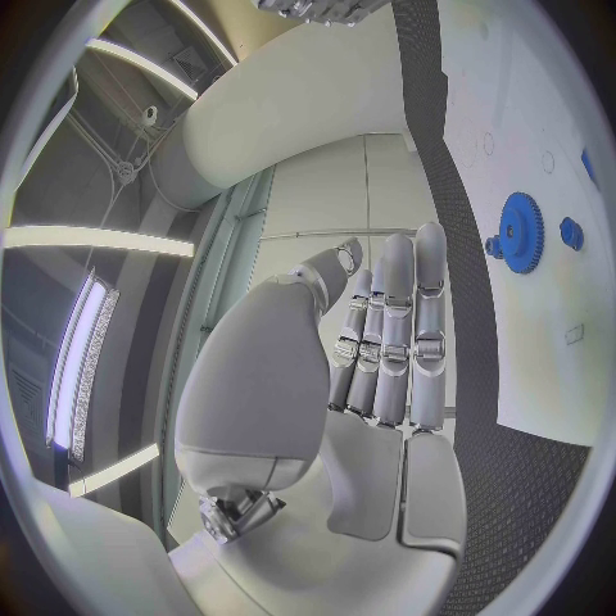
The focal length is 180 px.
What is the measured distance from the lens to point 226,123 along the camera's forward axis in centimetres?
88.2

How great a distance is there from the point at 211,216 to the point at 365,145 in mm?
1701

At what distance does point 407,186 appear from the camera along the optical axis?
1075 millimetres

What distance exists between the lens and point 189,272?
1.464 m

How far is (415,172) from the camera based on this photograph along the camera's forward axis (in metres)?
1.073

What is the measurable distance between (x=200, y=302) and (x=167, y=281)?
0.410 meters

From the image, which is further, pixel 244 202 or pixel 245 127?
pixel 244 202

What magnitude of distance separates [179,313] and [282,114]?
1.580 meters

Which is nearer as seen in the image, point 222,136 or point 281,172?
point 222,136

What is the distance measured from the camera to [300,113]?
2.852 ft

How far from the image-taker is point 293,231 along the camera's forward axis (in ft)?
4.278

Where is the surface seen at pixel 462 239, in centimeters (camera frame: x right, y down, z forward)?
(26.1, -9.6, 22.4)

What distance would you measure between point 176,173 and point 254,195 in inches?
41.61

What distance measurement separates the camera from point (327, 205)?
1255mm

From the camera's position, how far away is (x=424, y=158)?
33.7cm

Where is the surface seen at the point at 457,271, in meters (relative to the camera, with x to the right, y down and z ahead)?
(0.276, -0.057, 0.258)

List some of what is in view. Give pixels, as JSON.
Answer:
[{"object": "round blue gear", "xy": [521, 230]}]

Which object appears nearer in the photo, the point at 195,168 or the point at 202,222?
the point at 195,168
